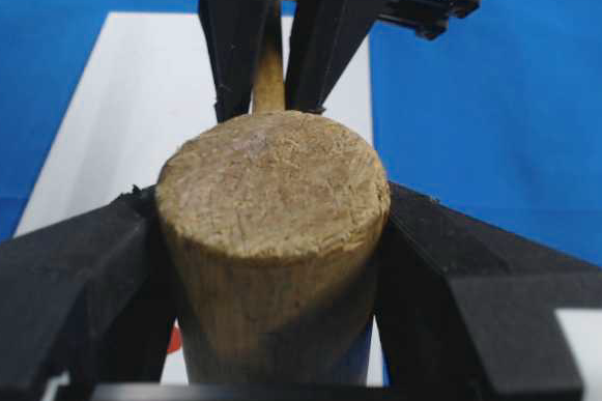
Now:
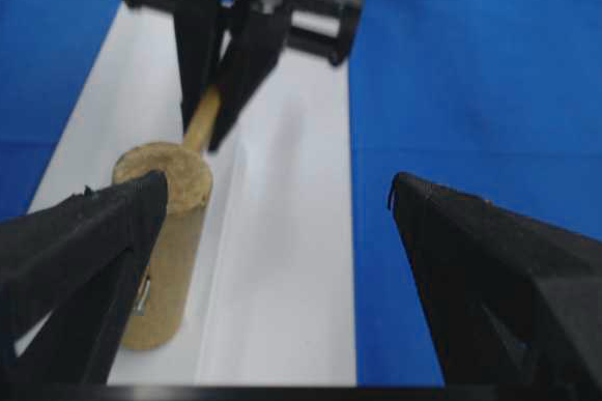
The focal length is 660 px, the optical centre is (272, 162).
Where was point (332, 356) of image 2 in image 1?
out of view
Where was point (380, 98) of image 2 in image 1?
[417, 136]
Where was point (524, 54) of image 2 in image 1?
[584, 76]
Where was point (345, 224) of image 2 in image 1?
hidden
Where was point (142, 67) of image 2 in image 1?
[132, 97]
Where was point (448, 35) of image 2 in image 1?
[492, 52]
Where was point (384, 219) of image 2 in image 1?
hidden
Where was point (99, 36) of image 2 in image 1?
[82, 57]
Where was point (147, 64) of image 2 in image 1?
[138, 93]
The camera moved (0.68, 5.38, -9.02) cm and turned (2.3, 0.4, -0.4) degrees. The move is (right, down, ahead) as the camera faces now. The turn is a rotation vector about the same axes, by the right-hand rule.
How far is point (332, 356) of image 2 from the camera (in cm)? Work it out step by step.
Match in image 1: out of view, so can't triangulate
Depth by eye ≈ 37.4 cm
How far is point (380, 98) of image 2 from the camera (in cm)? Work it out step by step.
Match in image 1: (417, 136)
Lens distortion: small
Without the rotation = (417, 136) rotated by (-2.3, -0.4, 0.4) degrees = (412, 164)
Parallax in y = 164 − 98 = 66 px
Pixels from centre = 164 − 162 = 2 px
Depth = (focal length × move down − pixels from centre × move ahead) / parallax = (660 × 5.38 − 2 × (-9.02)) / 66 = (3550.8 − (-18.04)) / 66 = 3568.84 / 66 = 54.1 cm
